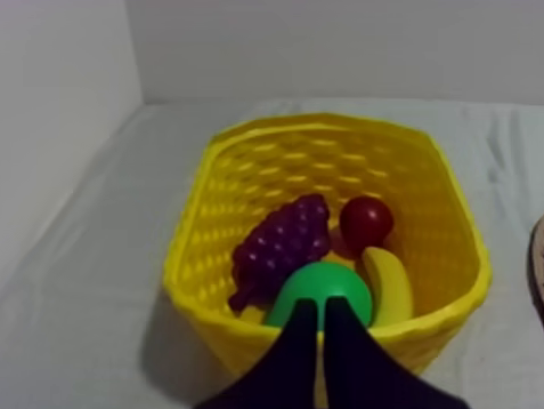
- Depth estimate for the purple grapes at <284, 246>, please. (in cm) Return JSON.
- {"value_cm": 34.8}
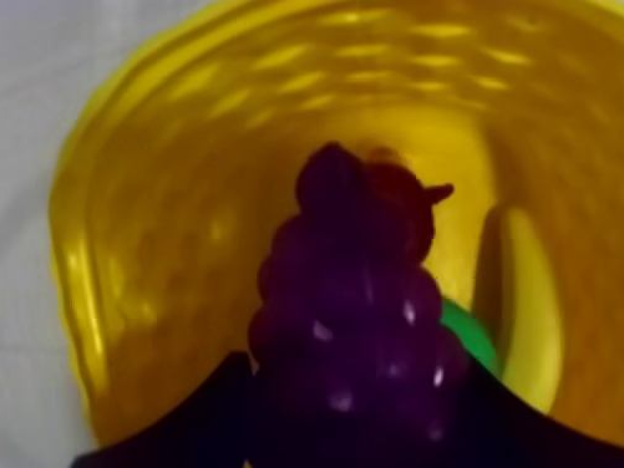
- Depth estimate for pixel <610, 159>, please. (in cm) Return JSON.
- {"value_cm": 14.3}
